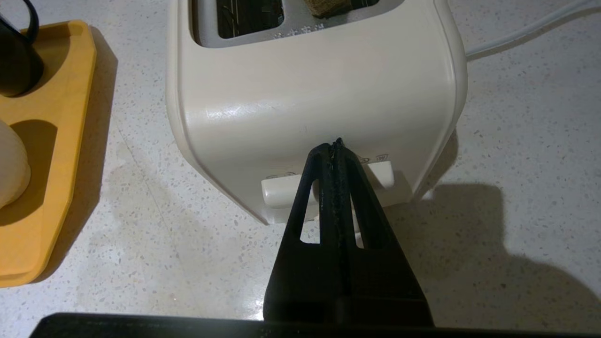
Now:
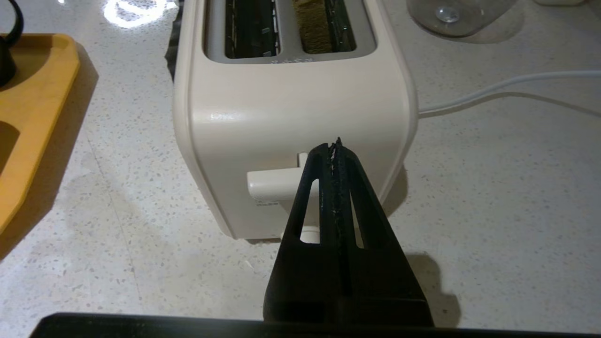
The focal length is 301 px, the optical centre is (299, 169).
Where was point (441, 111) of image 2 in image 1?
[498, 47]
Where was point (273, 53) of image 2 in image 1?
[276, 23]
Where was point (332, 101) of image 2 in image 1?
[348, 85]
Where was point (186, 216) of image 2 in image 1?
[220, 199]
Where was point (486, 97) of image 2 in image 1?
[561, 19]
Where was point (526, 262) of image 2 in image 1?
out of view
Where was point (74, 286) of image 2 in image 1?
[129, 272]
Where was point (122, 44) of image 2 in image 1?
[134, 20]
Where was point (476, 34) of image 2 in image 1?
out of view
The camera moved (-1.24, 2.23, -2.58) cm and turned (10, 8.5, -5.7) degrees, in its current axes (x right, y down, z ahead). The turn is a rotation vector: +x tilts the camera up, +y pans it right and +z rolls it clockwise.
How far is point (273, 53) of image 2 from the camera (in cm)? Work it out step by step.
In image 1: (276, 23)
Lens distortion: small
With the camera's turn undone = (276, 23) rotated by (-10, -8.5, 5.7) degrees = (245, 78)
Parallax in x = 245 - 273 = -28 px
Pixels from centre = 245 - 299 = -54 px
Depth = (focal length * move right - pixels from centre * move ahead) / parallax = (301 * (-1.24) - (-54) * (-2.58)) / (-28) = (-373.24 - 139.32) / (-28) = -512.56 / (-28) = 18.3 cm
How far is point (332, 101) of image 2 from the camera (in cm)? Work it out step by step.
In image 1: (348, 85)
Lens distortion: small
With the camera's turn undone = (348, 85) rotated by (-10, -8.5, 5.7) degrees = (307, 143)
Parallax in y = 143 - 101 = 42 px
Pixels from centre = 143 - 169 = -26 px
Depth = (focal length * move down - pixels from centre * move ahead) / parallax = (301 * 2.23 - (-26) * (-2.58)) / 42 = (671.23 - 67.08) / 42 = 604.15 / 42 = 14.4 cm
